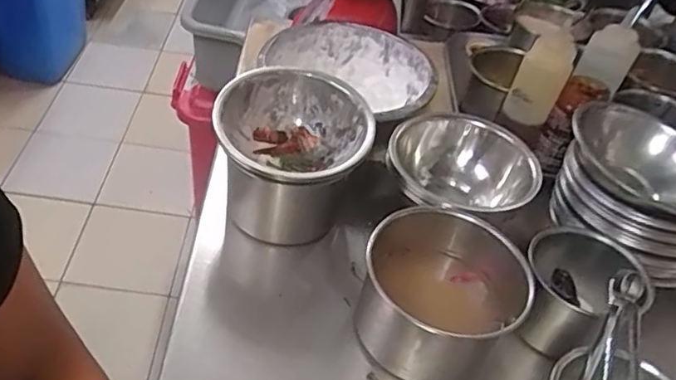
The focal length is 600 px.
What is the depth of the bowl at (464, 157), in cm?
74.4
